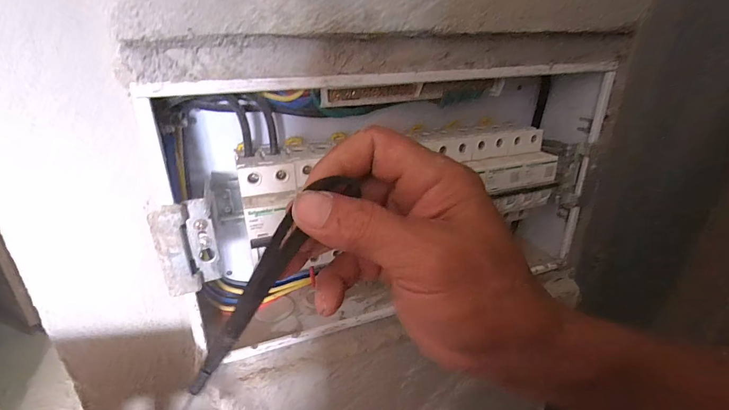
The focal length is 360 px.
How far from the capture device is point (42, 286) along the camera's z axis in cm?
22.2

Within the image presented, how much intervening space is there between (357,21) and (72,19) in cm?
14.2

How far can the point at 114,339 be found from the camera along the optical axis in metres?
0.252

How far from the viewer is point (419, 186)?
0.558 feet

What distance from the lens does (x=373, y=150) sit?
6.84 inches

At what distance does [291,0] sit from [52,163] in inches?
6.27

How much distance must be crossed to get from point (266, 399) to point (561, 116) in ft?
1.157

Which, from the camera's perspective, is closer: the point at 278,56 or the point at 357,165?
the point at 357,165

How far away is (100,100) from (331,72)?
0.127m

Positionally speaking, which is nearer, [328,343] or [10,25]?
[10,25]

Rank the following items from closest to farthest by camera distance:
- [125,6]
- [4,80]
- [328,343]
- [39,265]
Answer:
1. [125,6]
2. [4,80]
3. [39,265]
4. [328,343]

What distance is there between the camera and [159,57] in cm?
17.8

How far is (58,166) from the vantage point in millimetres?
204

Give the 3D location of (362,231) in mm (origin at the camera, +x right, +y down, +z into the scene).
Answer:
(-1, 11, 154)

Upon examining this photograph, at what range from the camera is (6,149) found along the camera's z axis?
190mm

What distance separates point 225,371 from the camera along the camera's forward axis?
0.852 ft

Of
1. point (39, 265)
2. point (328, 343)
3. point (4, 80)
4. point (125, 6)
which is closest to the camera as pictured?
point (125, 6)

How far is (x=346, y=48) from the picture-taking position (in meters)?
0.209

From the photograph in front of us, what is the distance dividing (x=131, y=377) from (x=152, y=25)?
0.246 metres

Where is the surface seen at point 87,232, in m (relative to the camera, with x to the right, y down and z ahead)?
(-0.171, 0.017, 0.225)

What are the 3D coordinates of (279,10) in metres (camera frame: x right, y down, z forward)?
(-0.042, -0.095, 0.178)

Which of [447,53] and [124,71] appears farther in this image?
[447,53]
